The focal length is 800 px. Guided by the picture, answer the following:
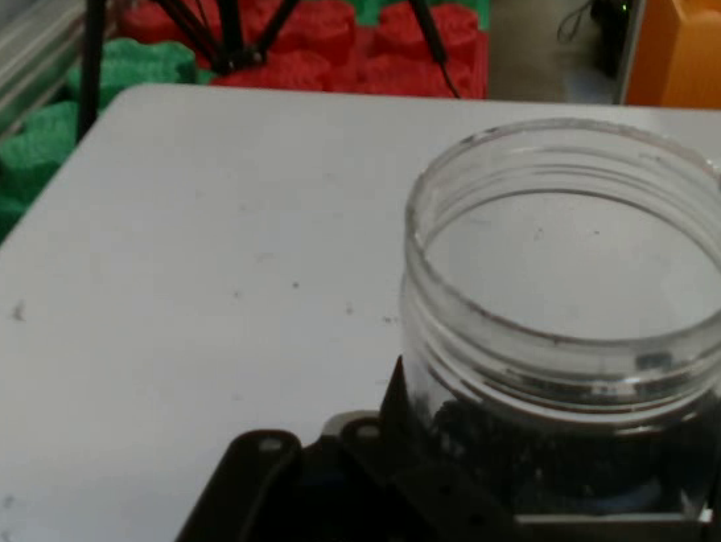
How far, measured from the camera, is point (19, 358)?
448 mm

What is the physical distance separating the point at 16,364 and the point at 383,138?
31.9 cm

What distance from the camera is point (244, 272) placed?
1.650 feet

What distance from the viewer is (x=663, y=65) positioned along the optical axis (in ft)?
2.354

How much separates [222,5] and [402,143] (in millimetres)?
300

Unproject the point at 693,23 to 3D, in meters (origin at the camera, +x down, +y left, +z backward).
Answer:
(-0.211, -0.284, -0.673)

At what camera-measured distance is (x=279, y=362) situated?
440 mm

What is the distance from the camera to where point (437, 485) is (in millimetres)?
115

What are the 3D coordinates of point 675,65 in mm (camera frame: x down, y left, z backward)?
(-180, -276, -693)

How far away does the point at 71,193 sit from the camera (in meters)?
0.575

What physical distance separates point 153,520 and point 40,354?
0.442ft

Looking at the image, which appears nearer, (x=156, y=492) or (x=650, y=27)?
(x=156, y=492)

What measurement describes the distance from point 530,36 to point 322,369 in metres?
1.857

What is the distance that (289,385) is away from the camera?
1.401ft

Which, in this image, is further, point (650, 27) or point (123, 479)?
point (650, 27)

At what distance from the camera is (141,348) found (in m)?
0.452

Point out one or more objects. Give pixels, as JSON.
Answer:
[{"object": "jar", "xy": [584, 319]}]

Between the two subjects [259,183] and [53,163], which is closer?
[259,183]
